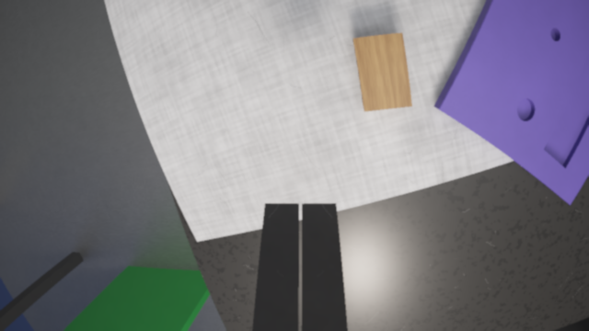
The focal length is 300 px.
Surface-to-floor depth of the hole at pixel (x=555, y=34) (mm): 6 mm
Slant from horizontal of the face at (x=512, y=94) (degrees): 0 deg
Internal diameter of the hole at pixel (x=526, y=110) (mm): 15 mm
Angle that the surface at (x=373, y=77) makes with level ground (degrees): 0 deg
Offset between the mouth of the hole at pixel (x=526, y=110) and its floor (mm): 5 mm
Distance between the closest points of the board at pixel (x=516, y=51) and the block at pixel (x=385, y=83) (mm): 18 mm
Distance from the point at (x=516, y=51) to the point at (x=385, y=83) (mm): 90 mm
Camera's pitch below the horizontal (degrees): 68 deg
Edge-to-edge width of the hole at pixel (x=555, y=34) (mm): 9 mm
